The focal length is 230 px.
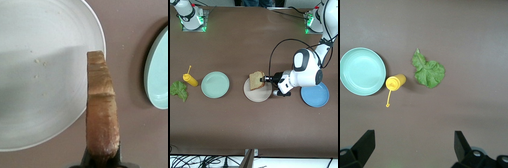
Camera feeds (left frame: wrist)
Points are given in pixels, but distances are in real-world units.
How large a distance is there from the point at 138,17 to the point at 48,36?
171 millimetres

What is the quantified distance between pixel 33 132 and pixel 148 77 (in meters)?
0.220

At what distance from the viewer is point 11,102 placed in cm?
29.6

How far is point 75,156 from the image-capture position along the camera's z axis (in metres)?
0.414

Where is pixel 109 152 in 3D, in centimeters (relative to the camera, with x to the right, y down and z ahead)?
(1.4, 3.6, 12.5)

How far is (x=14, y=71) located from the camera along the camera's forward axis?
0.927ft

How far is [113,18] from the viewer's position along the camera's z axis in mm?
348

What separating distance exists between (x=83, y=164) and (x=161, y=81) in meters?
0.389

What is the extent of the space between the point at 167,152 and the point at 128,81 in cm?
33.5

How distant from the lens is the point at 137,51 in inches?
16.12

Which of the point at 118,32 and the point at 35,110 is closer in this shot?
the point at 35,110

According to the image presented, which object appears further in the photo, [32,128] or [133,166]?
[32,128]

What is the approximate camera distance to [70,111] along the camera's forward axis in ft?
1.131

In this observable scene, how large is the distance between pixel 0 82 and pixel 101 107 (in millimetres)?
177

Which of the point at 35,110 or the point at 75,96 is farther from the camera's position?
the point at 75,96

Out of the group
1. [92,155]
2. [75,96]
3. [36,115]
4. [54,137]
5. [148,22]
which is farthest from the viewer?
[148,22]

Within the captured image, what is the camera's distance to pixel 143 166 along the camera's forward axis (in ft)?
1.926

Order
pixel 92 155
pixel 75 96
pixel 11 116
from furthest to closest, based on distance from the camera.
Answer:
pixel 75 96, pixel 11 116, pixel 92 155

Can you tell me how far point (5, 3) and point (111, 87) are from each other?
158 mm

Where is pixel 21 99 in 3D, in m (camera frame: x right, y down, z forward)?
(-0.076, 0.018, 0.302)

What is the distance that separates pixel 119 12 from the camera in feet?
1.148

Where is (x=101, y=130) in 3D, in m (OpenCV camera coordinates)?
(0.009, 0.025, 0.126)

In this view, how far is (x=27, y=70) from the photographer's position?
292mm
